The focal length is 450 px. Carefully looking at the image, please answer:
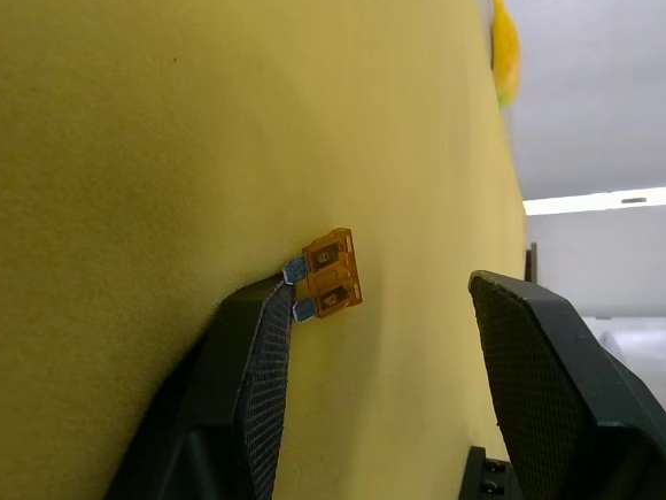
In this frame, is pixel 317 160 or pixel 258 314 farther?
pixel 317 160

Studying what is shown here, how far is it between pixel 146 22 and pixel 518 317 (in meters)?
0.074

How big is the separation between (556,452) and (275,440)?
4.3 centimetres

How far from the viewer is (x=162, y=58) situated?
0.071 metres

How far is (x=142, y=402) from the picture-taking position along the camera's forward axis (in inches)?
2.46

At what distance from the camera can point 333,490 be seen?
0.351ft

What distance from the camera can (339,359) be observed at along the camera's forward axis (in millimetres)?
110

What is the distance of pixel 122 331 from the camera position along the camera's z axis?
0.066 metres

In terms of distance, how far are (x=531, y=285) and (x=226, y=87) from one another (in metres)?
0.066

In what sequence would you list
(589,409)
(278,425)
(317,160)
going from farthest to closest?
(317,160)
(278,425)
(589,409)

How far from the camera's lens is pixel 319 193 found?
4.42 inches

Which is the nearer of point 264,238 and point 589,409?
point 589,409

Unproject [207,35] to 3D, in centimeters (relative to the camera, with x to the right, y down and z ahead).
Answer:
(-2.2, -3.7, 7.9)

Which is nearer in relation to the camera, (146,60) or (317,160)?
(146,60)

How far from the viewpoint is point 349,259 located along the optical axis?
0.097 metres

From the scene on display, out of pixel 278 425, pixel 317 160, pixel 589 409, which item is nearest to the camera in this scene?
pixel 589 409

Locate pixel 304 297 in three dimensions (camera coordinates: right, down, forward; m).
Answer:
(-0.006, 0.010, 0.097)

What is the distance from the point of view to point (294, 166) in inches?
4.08

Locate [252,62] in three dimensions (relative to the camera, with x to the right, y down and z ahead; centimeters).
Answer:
(-1.6, -3.7, 9.0)

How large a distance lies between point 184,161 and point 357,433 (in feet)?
0.272

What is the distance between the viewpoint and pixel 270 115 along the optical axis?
0.312ft

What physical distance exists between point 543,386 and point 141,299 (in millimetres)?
60
